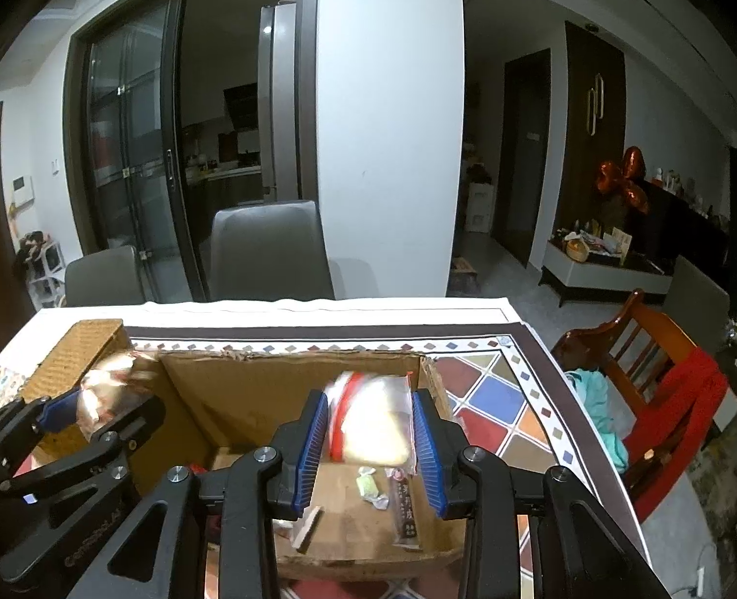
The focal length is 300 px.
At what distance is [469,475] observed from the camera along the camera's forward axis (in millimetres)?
66

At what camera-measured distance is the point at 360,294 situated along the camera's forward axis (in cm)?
145.5

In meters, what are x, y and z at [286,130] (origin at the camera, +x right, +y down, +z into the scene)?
(-0.371, -0.776, 1.179)

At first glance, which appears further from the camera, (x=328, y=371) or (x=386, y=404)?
(x=328, y=371)

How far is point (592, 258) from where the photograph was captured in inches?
69.21

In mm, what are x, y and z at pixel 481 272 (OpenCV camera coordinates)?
(948, -230, 2396)

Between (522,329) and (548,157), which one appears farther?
(548,157)

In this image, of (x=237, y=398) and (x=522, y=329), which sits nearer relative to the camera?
(x=237, y=398)

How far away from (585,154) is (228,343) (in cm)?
255.2

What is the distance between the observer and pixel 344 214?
4.089ft

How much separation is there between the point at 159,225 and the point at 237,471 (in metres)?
1.777

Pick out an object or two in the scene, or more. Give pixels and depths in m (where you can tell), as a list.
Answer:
- wooden chair [661, 331]
- white packet [372, 429]: 0.104 m
- box [267, 385]: 0.229 m

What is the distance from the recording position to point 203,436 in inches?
10.52

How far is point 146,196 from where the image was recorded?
124.5cm

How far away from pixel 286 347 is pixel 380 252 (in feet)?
3.103

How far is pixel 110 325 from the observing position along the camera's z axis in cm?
34.3

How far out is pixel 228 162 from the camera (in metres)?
3.139

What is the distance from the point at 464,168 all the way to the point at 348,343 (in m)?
3.385
